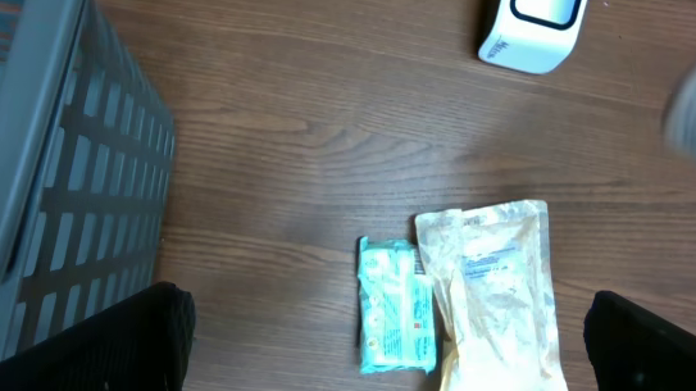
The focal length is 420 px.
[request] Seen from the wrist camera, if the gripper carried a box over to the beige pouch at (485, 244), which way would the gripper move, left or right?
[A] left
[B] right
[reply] [B]
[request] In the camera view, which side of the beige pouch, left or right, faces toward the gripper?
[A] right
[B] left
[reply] [B]
